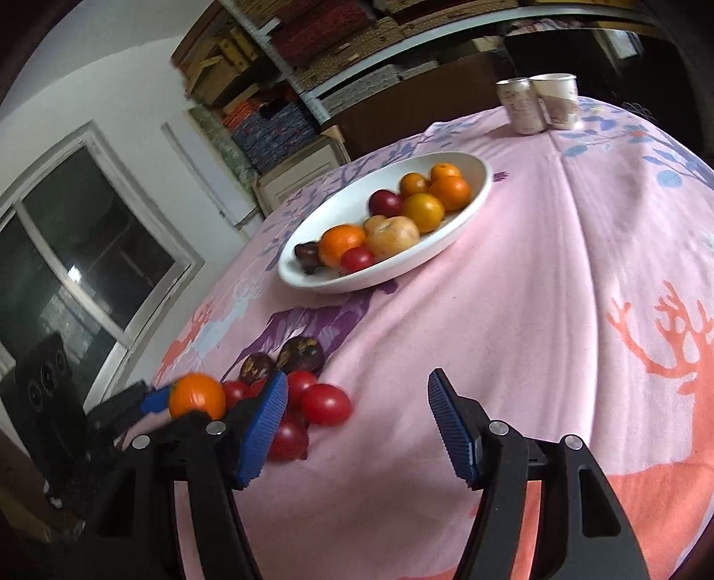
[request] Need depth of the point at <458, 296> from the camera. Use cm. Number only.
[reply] 18.6
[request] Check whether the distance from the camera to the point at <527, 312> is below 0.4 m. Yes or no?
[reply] Yes.
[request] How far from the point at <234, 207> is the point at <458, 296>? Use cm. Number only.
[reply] 160.9
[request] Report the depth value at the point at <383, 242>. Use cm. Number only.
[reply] 22.0
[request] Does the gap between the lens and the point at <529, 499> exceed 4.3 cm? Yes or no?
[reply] Yes.
